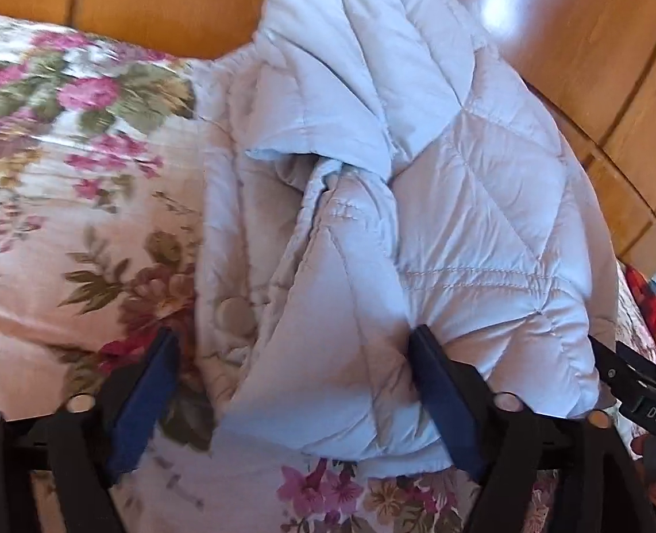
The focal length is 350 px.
What's the z-distance of the point at (384, 462) from the camera? (Unit: centimetres) Just the number.
11.3
Pick the nearer of the point at (277, 378) and the point at (78, 417).
point at (78, 417)
Can the camera see the pale quilted padded garment right now? (Y/N)
Y.
